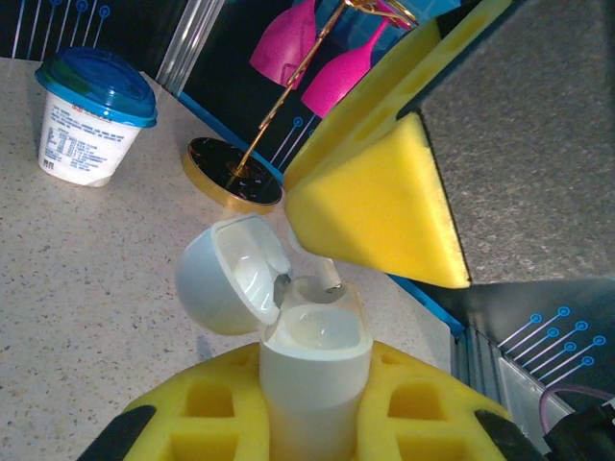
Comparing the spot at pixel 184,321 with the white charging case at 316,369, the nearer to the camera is the white charging case at 316,369.
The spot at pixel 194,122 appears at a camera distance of 25.1 inches.
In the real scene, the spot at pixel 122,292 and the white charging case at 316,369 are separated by 11.7 inches, point to point.
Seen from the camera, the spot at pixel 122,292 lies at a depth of 12.3 inches.
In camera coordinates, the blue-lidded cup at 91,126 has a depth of 13.0 inches.
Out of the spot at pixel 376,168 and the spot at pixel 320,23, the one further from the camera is the spot at pixel 320,23.
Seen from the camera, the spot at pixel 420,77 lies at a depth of 2.9 inches.
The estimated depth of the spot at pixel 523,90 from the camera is 2.3 inches.
